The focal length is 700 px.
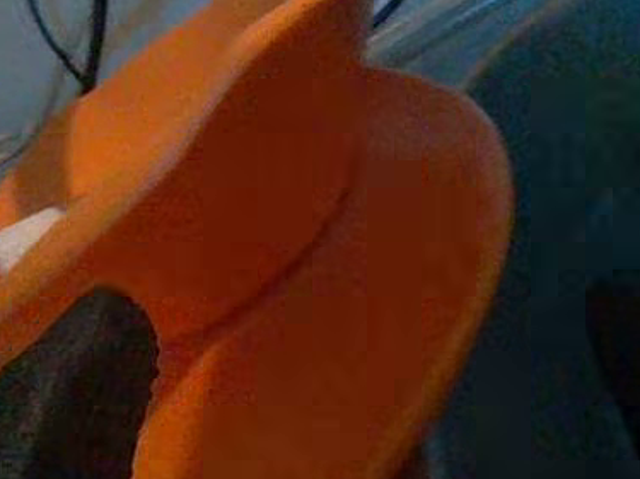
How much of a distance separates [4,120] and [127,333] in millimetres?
380

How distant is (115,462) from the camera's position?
82 millimetres

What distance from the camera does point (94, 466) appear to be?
3.02 inches

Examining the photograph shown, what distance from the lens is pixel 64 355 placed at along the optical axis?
0.258 ft

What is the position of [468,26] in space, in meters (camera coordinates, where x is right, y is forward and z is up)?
(0.060, 0.279, 0.086)

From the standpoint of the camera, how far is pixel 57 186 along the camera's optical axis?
243mm

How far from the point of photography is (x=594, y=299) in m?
0.100

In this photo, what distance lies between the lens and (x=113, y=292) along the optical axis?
9.6 centimetres

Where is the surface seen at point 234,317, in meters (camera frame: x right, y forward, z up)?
(-0.020, 0.162, -0.019)

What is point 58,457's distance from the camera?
6.9cm

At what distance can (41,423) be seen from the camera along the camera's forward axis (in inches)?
2.68

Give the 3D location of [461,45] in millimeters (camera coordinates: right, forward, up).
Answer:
(56, 272, 76)

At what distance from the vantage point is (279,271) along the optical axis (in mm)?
163
